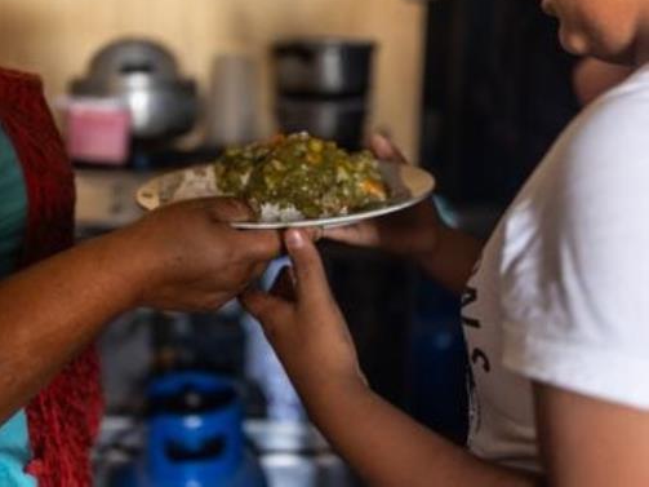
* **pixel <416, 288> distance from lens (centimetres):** 172.3
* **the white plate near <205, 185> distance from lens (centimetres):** 130.4
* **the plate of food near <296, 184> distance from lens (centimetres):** 123.5
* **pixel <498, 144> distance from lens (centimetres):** 173.9
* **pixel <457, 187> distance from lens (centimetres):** 175.9
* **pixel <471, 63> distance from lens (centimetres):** 173.1
